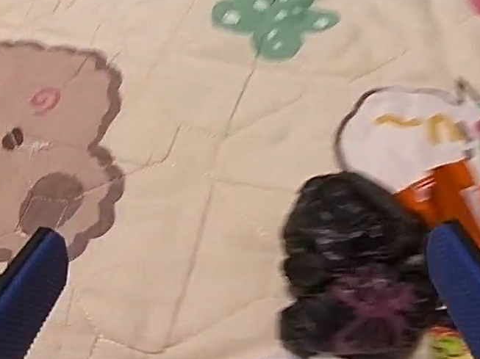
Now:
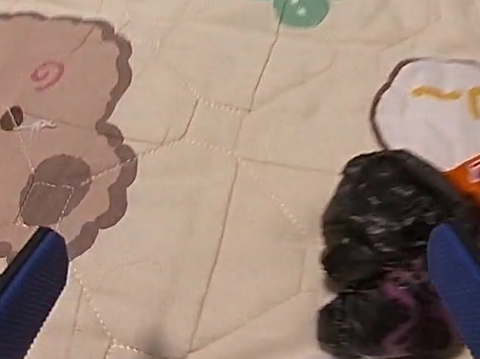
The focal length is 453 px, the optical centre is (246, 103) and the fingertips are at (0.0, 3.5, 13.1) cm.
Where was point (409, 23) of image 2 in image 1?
[378, 55]
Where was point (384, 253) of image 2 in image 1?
[332, 261]
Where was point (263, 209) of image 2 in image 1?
[234, 223]
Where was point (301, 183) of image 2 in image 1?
[268, 201]
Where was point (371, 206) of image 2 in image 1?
[322, 220]
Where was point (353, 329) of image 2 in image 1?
[308, 327]
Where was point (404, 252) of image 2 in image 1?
[352, 260]
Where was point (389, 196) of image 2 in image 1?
[340, 212]
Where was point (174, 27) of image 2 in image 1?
[161, 59]
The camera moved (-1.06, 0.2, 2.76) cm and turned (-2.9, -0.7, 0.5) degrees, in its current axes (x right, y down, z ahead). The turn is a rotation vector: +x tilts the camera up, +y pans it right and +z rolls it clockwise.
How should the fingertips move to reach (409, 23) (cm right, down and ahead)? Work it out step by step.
Same point in image 1: (378, 55)
Lens distortion: too large to triangulate
Depth by eye ≈ 28.4 cm
Right of the camera ≈ 10.8 cm
Down from the camera ≈ -5.3 cm
From the fingertips = (right, down, depth) − fingertips = (10.8, -5.3, 28.4) − (0.0, 3.5, 13.1) = (10.8, -8.8, 15.3) cm
Is that point where the fingertips would close? no
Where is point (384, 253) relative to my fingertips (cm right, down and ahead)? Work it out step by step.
Same point in image 1: (332, 261)
Lens distortion: too large to triangulate
Depth by eye ≈ 14.6 cm
Right of the camera ≈ 4.8 cm
Down from the camera ≈ 5.2 cm
From the fingertips = (right, down, depth) − fingertips = (4.8, 5.2, 14.6) − (0.0, 3.5, 13.1) = (4.8, 1.7, 1.5) cm
Is that point where the fingertips would close? no
